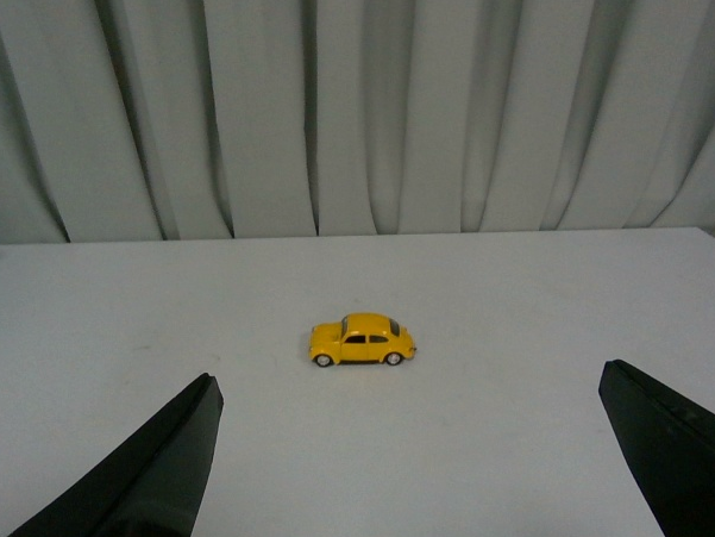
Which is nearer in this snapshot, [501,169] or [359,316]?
[359,316]

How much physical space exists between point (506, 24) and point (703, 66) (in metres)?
0.254

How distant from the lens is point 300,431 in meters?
0.419

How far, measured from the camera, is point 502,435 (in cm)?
41.8

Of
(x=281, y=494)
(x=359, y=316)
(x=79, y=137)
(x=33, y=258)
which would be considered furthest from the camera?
(x=33, y=258)

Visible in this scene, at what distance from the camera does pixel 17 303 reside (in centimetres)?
60.1

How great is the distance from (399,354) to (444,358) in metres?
0.059

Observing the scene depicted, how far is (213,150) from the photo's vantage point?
61.6cm

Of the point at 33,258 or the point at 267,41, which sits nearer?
the point at 267,41

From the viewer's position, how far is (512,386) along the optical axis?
18.50 inches

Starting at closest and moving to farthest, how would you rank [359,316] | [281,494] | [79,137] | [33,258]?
[281,494], [359,316], [79,137], [33,258]

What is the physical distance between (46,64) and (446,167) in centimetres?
49.2

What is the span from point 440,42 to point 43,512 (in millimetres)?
578

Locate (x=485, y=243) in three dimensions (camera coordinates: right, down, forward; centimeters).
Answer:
(20.1, -3.9, 74.5)

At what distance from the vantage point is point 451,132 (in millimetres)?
601

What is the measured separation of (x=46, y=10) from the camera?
502mm

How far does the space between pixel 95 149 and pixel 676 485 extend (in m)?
0.670

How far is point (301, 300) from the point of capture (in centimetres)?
60.2

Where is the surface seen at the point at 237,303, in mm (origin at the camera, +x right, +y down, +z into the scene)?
(-153, 44, 602)

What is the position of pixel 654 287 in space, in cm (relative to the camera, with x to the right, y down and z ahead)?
(40.0, 2.6, 63.8)

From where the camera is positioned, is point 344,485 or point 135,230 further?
point 135,230

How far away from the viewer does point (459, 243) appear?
2.440 feet

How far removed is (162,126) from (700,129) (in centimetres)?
69.5
